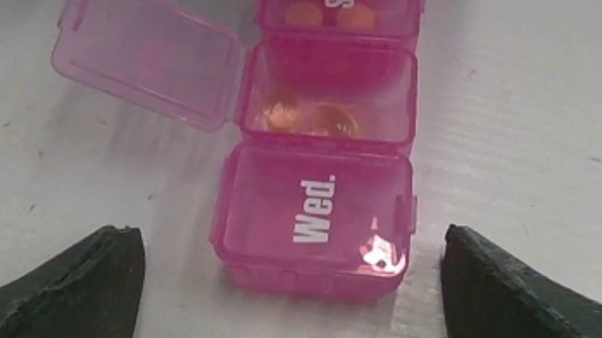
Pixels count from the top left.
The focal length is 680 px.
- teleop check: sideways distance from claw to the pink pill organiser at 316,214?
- right by 5 mm
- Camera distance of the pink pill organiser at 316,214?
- about 135 mm
